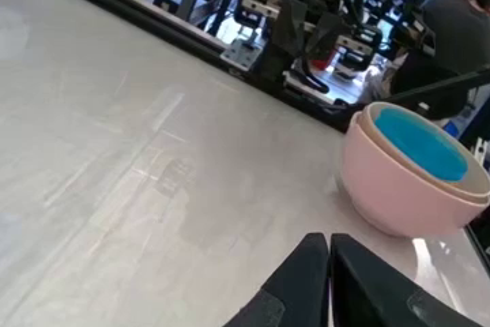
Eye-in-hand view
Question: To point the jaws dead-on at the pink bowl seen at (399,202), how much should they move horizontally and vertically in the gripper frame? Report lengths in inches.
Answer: 4 right / 5 down

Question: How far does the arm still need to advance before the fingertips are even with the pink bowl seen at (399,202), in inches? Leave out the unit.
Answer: 13

